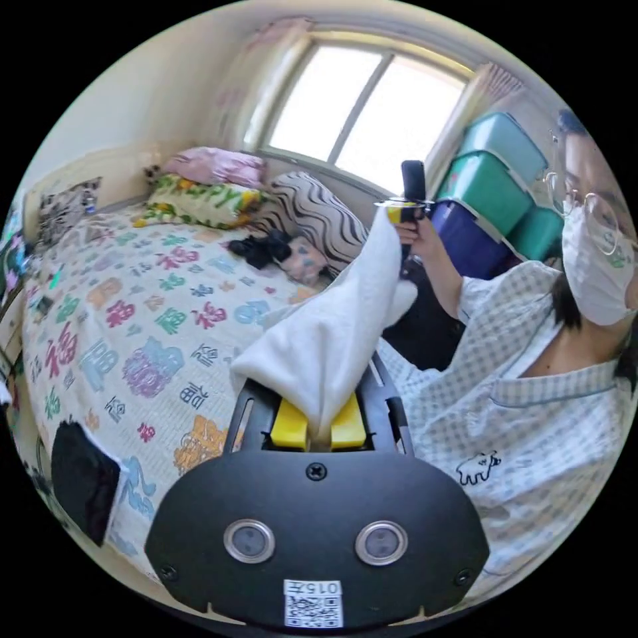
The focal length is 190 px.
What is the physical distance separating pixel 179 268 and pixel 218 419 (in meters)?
0.734

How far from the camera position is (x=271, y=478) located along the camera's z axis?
0.042 m

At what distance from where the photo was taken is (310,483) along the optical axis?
4.2 centimetres

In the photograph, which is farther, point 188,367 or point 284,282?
point 284,282

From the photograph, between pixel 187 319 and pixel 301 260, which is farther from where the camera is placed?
pixel 301 260

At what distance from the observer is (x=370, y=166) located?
1.151 metres

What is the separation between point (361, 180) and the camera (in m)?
1.153

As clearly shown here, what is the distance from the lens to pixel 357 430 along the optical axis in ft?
0.208

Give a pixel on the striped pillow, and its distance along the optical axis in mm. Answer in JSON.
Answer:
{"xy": [313, 213], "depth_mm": 1015}

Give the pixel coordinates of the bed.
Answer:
[119, 319]

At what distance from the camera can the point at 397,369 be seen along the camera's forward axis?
0.586 m

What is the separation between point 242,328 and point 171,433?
421mm

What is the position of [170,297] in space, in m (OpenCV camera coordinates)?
(-0.606, -0.116, 0.605)

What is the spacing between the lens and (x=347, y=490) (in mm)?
40

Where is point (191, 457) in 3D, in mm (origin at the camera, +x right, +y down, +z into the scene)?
(-320, 324, 326)

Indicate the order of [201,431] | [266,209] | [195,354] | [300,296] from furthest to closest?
[266,209], [300,296], [195,354], [201,431]

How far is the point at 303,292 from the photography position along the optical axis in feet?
3.122

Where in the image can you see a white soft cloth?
[332, 332]

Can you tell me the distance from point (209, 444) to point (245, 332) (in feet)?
1.276

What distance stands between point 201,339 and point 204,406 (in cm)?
23.1
